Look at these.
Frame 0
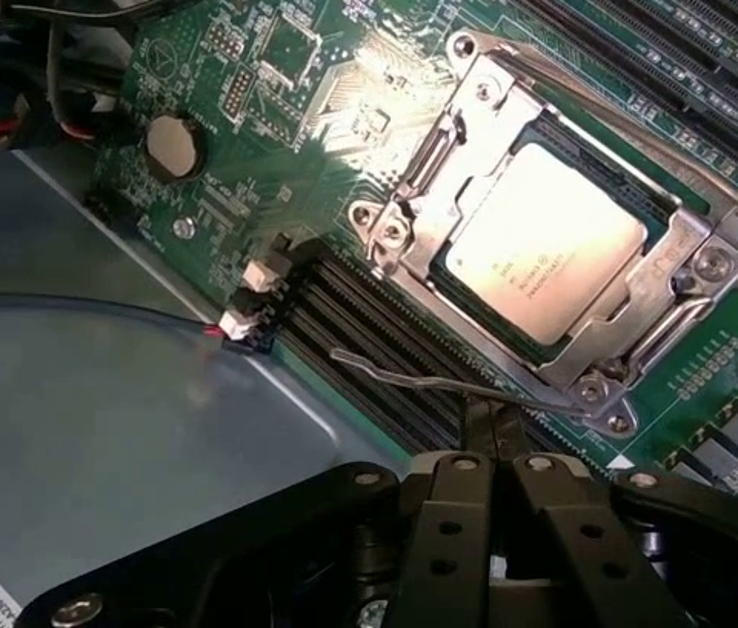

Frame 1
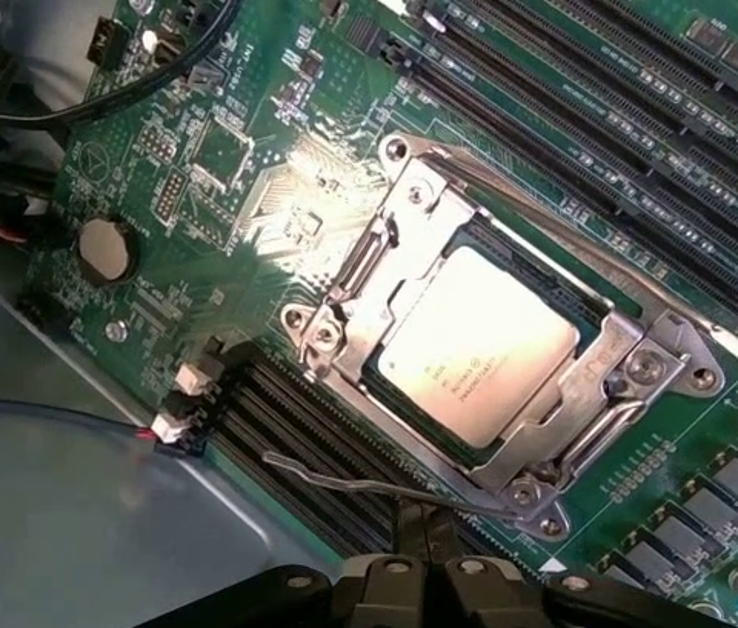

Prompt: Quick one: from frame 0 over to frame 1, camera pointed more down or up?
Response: up

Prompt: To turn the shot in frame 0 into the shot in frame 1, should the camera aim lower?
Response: no

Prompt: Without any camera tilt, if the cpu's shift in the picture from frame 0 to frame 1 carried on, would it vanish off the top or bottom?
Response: bottom

